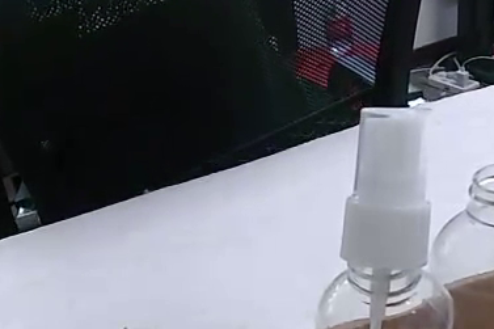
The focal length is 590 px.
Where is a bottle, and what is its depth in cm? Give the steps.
Location: (384, 317)
Edges: (317, 322), (452, 308)
Span in pixels = sqrt((452 - 317)^2 + (322 - 308)^2) = 136 px
True span: about 4.0 cm
Distance = focal length * true span / span in pixels = 590 * 4.0 / 136 = 17.4 cm
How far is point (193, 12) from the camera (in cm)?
57.3
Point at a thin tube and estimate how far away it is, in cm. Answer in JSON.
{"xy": [381, 275], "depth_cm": 17.0}
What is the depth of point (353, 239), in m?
0.170
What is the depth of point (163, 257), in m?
0.397
